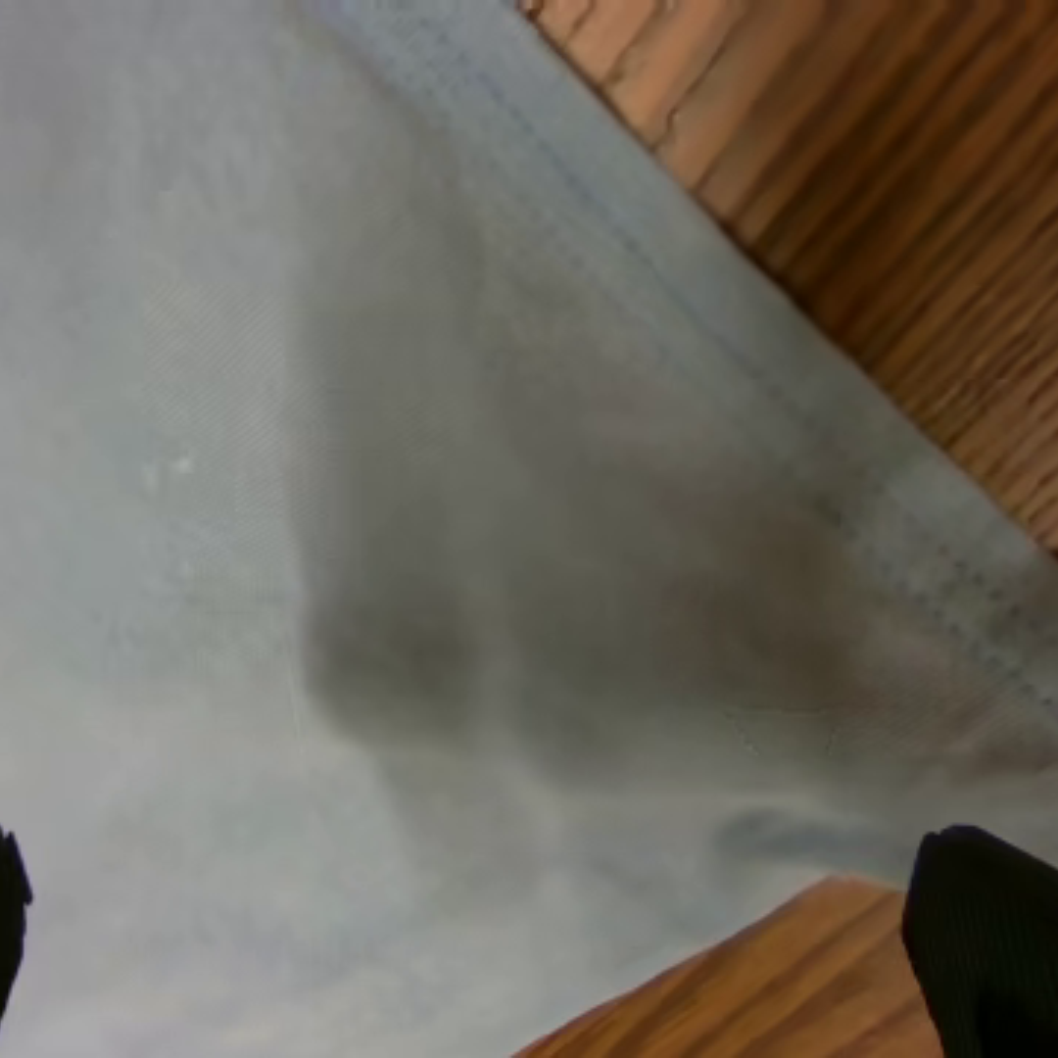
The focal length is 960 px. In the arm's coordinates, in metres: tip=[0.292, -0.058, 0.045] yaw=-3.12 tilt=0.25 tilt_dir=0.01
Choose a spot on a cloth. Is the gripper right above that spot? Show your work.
Cloth: at (221, 486)
Spot straight below the gripper: (557, 611)
Gap right in the picture ≈ -0.055 m
Gap up in the picture ≈ 0.014 m
Picture right, in the arm's axes = (cos(yaw), sin(yaw)) = (cos(-3.12), sin(-3.12)) = (-1.000, -0.022)
Picture up, in the arm's axes = (-sin(yaw), cos(yaw)) = (0.022, -1.000)
Move = gap right × picture right + gap up × picture up = -0.055 × (-1.000, -0.022) + 0.014 × (0.022, -1.000) = (0.055, -0.013) m
New position = tip + move = (0.292, -0.058) + (0.055, -0.013) = (0.347, -0.071) m
Length of the move = √(0.055² + (-0.013)²) = 0.057 m
Lined up (within 0.02 m)? 0.057 ≥ 0.02, so no
